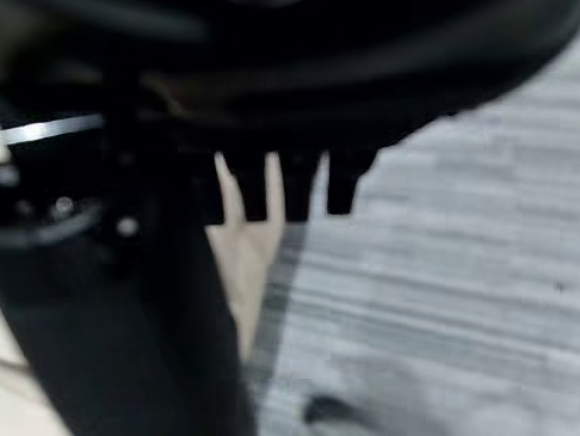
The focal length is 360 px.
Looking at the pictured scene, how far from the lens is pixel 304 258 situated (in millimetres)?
671

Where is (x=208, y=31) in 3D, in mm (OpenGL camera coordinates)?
(-10, 23, -45)

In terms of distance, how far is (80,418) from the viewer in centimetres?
7.9

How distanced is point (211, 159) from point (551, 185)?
0.736 m

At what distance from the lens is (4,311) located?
6.4cm

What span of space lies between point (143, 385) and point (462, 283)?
618 mm

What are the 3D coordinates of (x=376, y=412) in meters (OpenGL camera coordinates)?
(0.131, -0.297, -0.549)

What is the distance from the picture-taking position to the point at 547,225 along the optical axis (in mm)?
615

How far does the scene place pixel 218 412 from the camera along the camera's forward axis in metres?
0.090

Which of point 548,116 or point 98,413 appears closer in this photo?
point 98,413

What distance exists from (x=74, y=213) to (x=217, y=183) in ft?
0.166

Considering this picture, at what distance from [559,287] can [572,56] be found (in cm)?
49.2

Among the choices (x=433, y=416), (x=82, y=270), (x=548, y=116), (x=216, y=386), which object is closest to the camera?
(x=82, y=270)

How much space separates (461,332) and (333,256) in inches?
9.42

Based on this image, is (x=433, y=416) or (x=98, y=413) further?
(x=433, y=416)

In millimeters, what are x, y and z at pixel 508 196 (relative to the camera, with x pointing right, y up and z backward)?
(393, 39, -648)

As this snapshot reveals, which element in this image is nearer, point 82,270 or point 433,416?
point 82,270

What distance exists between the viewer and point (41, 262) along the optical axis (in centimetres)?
6.1

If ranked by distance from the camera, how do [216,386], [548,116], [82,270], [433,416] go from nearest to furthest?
[82,270], [216,386], [433,416], [548,116]

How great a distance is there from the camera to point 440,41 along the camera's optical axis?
0.048m

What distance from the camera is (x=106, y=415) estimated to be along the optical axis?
0.260 feet

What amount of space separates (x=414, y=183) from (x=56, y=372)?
0.688 m

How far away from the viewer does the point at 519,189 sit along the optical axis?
0.649 m
